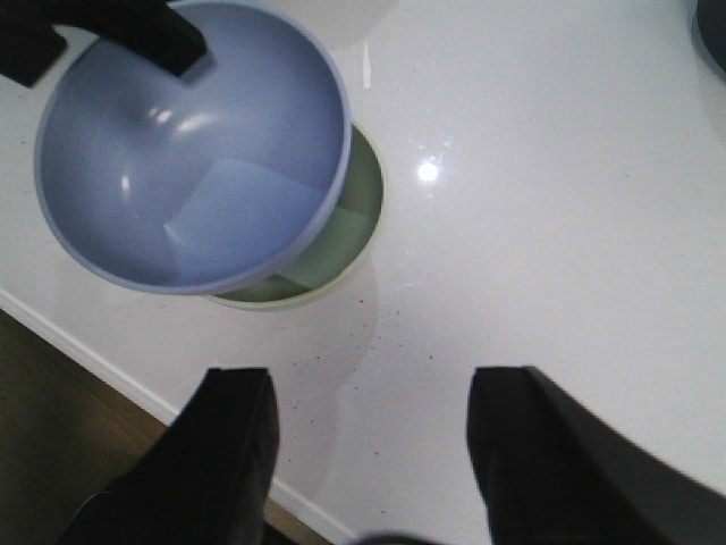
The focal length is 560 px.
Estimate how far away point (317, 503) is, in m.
0.300
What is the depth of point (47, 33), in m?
0.174
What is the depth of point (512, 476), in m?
0.085
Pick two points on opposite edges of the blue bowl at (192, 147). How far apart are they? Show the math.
True size ≈ 13.7 cm
Edges: (47, 221), (342, 84)
Size in pixels = √((342 - 47)² + (221 - 84)²) = 325 px
